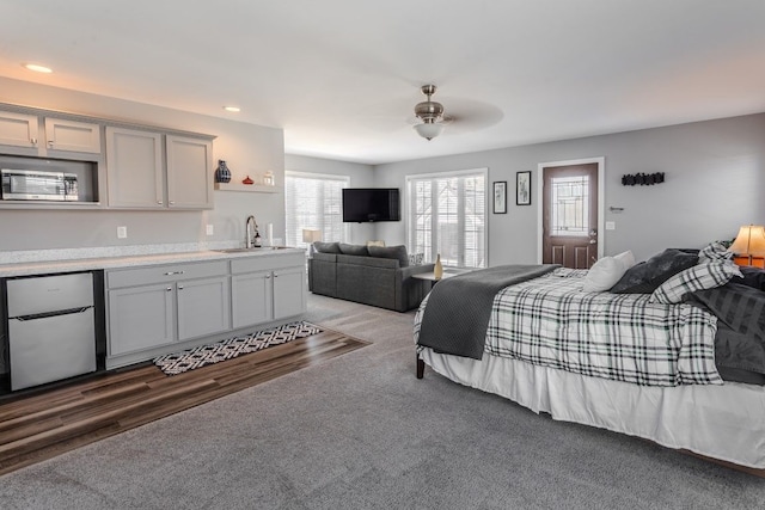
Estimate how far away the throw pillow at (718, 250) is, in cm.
235.2
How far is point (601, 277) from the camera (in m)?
2.705
